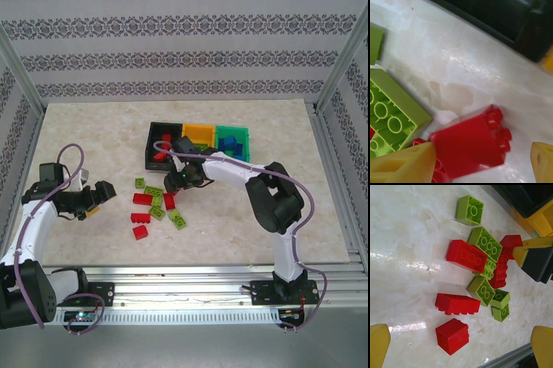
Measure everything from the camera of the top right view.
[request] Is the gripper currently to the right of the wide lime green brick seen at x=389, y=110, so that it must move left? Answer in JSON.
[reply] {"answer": true}
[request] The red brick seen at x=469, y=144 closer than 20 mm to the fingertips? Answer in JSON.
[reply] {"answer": true}
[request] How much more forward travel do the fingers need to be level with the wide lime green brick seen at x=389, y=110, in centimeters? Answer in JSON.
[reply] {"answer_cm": 2.8}
